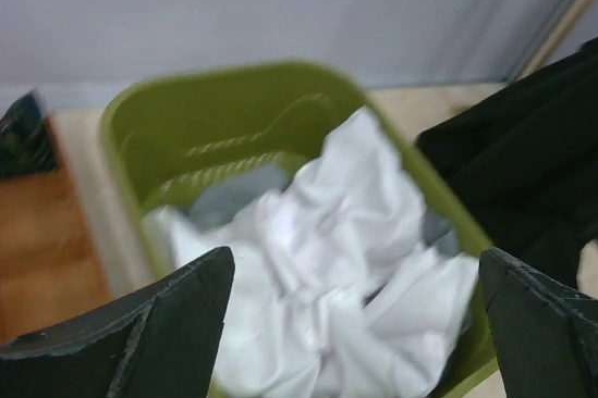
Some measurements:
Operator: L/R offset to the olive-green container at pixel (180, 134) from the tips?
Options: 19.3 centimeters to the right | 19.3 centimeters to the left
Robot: 19.3 centimeters to the left
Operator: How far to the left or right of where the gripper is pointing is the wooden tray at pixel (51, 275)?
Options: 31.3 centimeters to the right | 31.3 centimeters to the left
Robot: 31.3 centimeters to the left
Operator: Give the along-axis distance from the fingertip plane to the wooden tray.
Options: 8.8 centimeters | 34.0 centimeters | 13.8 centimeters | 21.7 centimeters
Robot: 13.8 centimeters
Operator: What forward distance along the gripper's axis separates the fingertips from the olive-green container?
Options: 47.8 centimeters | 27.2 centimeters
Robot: 27.2 centimeters
